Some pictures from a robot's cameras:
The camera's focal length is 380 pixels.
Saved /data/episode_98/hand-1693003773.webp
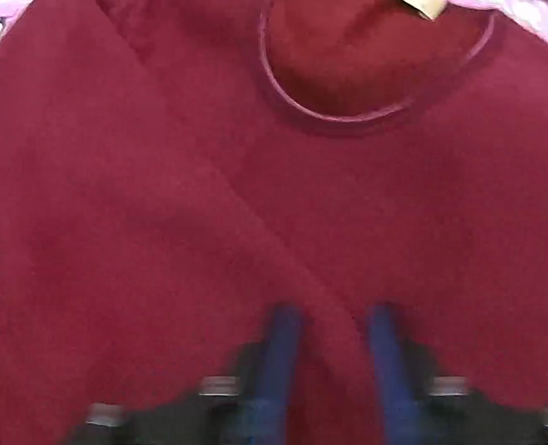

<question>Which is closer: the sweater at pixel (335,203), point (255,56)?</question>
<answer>The sweater at pixel (335,203)</answer>
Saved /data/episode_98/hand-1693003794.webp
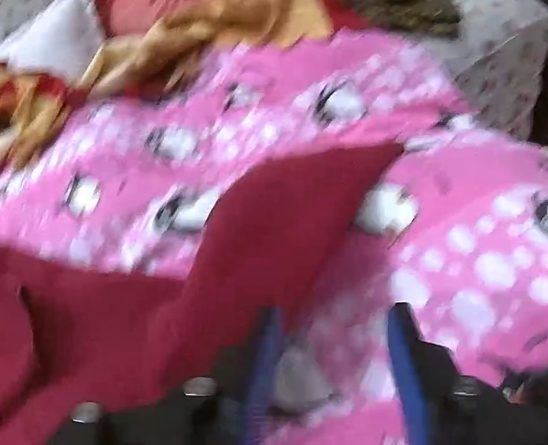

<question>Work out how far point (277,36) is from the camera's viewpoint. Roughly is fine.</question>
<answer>Around 0.36 m</answer>
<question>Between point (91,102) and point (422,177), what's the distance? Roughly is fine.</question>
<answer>Around 0.40 m</answer>
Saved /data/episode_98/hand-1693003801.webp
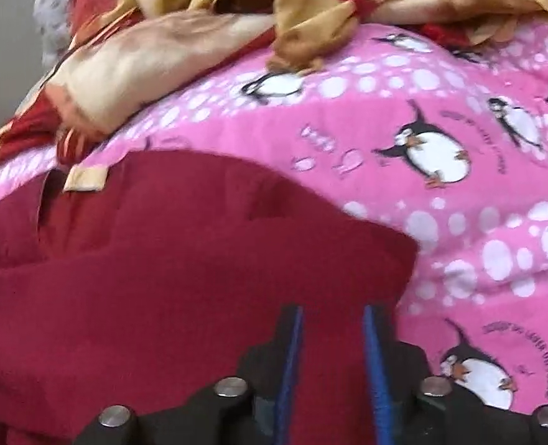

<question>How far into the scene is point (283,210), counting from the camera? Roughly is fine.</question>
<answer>Around 0.20 m</answer>
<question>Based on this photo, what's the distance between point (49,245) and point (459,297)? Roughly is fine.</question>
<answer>Around 0.28 m</answer>
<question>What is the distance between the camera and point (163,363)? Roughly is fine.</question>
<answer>Around 0.15 m</answer>
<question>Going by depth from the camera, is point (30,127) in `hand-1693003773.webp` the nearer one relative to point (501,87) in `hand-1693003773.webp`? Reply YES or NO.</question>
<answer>NO</answer>
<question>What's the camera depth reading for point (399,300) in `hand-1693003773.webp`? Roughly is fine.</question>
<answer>Around 0.11 m</answer>
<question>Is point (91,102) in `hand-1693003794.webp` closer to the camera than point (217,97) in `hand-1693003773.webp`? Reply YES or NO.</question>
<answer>NO</answer>
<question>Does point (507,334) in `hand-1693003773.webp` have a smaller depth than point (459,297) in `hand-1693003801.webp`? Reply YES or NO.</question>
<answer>YES</answer>
